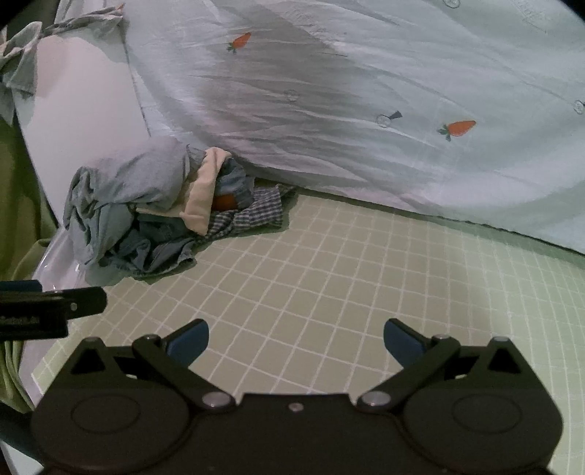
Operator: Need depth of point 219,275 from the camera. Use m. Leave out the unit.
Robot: 0.443
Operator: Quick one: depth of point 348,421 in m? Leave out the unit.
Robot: 0.049
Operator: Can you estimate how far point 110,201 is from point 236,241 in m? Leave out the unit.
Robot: 0.263
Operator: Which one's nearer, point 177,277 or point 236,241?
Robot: point 177,277
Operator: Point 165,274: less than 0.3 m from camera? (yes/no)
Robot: No.
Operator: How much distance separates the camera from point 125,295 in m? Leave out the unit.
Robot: 0.413
